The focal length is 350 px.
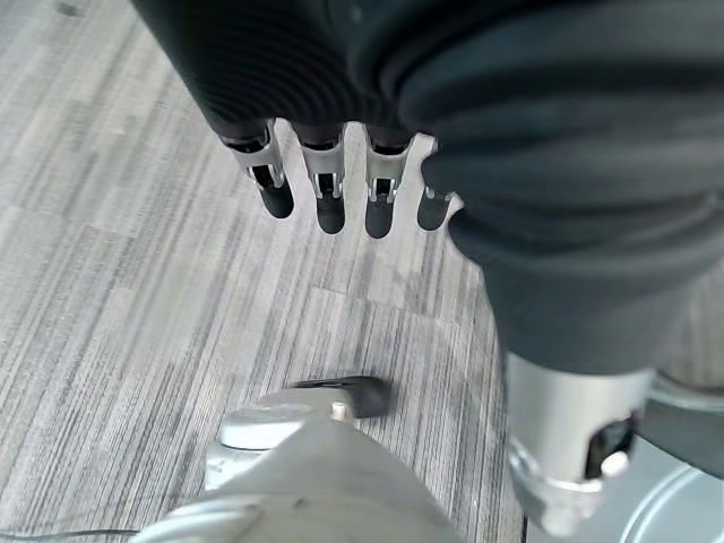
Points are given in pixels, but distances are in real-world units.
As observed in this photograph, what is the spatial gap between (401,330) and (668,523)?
427mm

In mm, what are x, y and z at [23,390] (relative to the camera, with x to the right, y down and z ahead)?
(-528, 150, 536)

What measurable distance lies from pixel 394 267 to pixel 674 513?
1.672ft

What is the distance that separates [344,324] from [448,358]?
0.661 feet

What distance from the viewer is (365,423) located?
0.598 m

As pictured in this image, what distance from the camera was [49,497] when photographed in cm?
50.8

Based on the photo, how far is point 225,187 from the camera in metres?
0.660

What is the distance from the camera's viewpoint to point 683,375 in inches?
13.22

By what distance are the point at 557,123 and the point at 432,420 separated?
2.064ft

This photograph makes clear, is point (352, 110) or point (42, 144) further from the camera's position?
point (42, 144)

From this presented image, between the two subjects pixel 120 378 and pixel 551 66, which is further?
pixel 120 378

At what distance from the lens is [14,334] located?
55.2 cm

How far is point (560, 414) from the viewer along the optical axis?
75 mm

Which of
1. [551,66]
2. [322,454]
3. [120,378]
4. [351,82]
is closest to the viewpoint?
[551,66]

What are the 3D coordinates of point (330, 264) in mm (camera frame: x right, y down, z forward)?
(-72, -53, 655)

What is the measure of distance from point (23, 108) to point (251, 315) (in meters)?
0.571

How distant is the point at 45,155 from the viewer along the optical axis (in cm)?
62.3

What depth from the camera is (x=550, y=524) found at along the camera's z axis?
0.317 ft

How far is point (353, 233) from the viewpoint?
67.8cm

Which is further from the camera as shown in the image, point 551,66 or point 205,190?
point 205,190

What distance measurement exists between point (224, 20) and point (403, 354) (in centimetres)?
60.3

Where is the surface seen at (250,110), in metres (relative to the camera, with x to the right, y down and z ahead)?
(-0.029, -0.045, 0.087)

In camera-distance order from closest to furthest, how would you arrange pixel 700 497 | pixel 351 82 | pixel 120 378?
pixel 351 82, pixel 700 497, pixel 120 378
